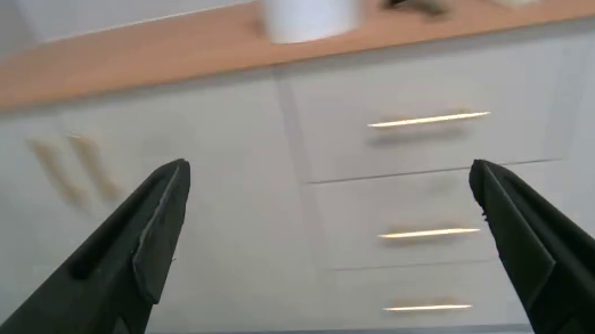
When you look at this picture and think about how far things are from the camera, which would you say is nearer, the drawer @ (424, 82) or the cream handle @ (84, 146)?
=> The drawer
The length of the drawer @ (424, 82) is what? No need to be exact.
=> 366 mm
